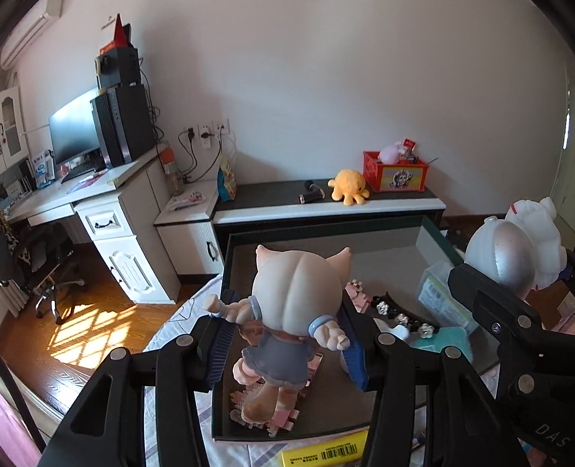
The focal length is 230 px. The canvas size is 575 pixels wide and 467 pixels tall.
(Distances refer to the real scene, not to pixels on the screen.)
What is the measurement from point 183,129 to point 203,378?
1321 millimetres

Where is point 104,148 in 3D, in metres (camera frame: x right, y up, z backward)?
(-0.835, 0.394, -0.779)

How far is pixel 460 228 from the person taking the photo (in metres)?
1.491

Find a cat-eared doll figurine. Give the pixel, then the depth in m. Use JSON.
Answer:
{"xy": [288, 307], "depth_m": 0.085}

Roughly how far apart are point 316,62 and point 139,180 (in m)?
1.026

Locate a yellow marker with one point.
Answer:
(326, 454)

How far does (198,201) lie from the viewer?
1.059m

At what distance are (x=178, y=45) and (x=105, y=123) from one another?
1.814 feet

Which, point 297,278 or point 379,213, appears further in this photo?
point 379,213

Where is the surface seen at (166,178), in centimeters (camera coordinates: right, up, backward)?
(-64.8, 29.6, -111.5)

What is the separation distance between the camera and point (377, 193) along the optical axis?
3.757 feet

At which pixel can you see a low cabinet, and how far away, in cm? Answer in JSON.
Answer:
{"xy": [326, 205], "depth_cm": 106.3}

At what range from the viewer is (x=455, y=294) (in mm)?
88

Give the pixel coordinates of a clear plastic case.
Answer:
(440, 296)

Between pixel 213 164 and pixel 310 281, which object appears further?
pixel 213 164

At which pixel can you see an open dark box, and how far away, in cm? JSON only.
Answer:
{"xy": [326, 235], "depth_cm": 30.6}

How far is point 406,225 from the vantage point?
312 millimetres

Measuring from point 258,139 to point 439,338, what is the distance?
120.8cm

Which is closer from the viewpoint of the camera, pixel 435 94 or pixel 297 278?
pixel 297 278

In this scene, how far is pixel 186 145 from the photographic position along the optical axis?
113.7cm

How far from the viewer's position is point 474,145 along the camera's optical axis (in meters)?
1.198

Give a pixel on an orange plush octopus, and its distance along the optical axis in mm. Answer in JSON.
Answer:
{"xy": [348, 186], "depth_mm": 1051}

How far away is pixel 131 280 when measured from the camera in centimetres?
99.3
